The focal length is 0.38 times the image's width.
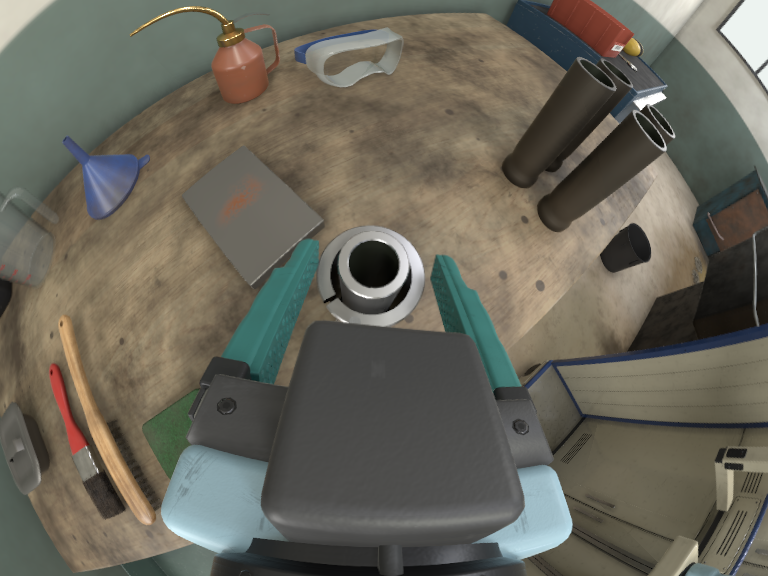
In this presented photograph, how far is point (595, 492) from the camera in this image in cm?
58.1

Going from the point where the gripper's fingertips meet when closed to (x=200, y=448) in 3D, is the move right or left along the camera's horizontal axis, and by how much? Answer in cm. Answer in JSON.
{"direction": "left", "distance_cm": 3.2}

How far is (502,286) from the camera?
0.306 m

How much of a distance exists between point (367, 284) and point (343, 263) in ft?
0.316

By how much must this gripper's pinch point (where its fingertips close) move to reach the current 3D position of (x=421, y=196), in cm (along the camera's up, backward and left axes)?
(9.0, -15.6, -4.8)

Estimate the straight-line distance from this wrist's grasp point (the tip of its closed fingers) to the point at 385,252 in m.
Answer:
0.010

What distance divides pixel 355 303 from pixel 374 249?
0.035 metres

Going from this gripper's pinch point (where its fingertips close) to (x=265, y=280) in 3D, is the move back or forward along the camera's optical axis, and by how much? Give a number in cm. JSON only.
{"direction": "forward", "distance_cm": 11.2}

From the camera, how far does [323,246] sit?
296 mm

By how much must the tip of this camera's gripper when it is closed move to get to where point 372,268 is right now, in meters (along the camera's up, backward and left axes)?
(-0.002, -0.043, 0.004)

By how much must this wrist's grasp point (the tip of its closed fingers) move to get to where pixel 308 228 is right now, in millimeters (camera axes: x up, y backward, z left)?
(43, -114, 72)

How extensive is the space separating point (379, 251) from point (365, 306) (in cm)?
3.5

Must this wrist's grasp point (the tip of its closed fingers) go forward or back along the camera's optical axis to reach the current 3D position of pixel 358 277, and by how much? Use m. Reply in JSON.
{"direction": "forward", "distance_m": 0.058}

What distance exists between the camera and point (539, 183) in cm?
35.5

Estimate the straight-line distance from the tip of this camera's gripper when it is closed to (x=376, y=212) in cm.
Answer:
15.9

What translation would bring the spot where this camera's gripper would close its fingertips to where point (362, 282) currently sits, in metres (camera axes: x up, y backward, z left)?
(-0.012, -0.077, 0.014)

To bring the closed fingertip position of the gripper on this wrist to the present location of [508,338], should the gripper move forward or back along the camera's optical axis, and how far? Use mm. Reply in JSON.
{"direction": "forward", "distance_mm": 123}

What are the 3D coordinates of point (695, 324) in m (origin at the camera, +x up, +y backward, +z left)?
(-0.160, -0.737, -1.365)

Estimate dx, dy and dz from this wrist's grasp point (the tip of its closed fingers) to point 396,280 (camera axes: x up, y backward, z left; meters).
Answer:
(-0.012, 0.010, -0.011)

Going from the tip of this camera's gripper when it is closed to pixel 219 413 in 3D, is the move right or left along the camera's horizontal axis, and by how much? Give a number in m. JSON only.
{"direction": "left", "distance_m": 0.031}
